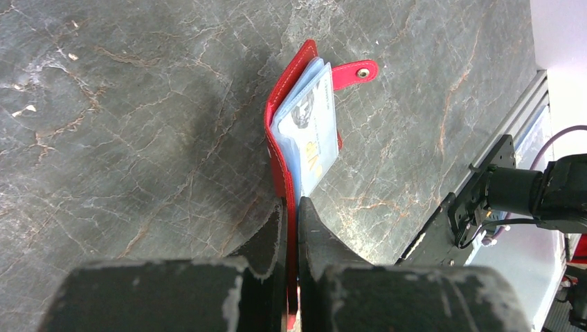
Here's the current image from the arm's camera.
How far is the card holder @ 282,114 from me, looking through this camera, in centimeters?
16.4cm
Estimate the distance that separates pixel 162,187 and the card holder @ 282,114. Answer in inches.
3.3in
